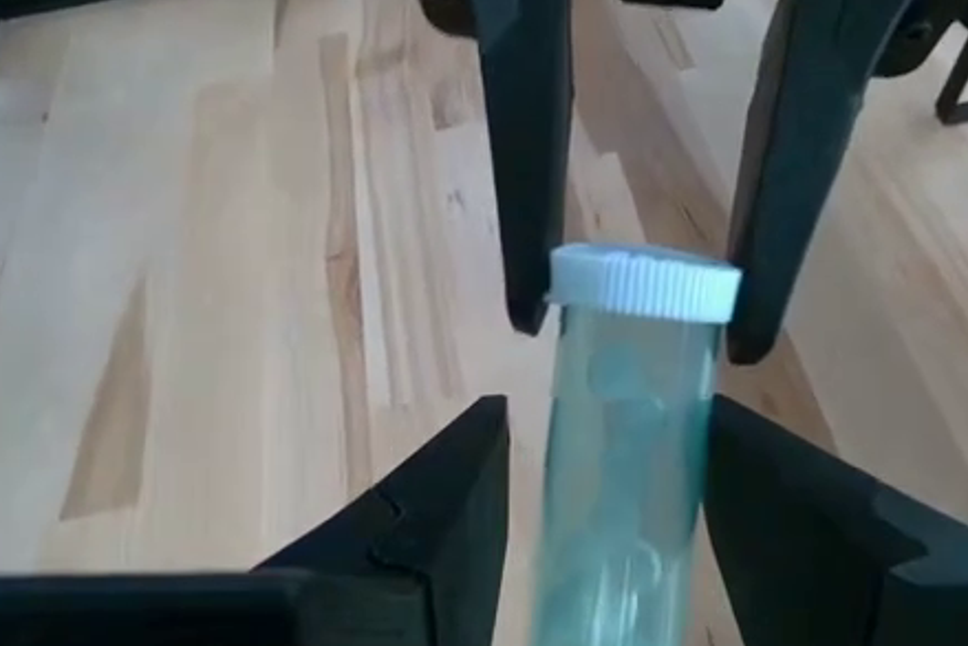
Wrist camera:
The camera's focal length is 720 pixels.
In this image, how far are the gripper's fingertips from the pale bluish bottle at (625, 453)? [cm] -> 1.5 cm
